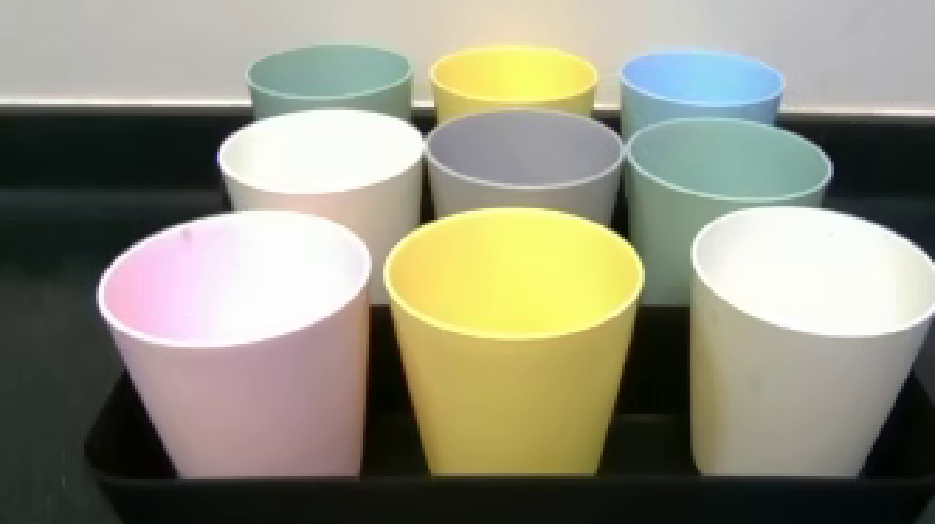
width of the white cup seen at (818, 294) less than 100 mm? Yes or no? Yes.
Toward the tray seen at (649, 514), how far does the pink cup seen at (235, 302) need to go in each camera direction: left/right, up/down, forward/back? Right: 125 mm, down: 61 mm and back: 17 mm.
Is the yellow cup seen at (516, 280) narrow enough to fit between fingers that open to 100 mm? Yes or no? Yes.
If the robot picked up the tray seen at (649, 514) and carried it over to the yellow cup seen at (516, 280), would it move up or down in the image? Up.
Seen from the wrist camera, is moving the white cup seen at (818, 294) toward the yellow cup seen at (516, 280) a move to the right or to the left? Left.
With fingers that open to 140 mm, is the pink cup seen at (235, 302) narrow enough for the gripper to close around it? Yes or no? Yes.
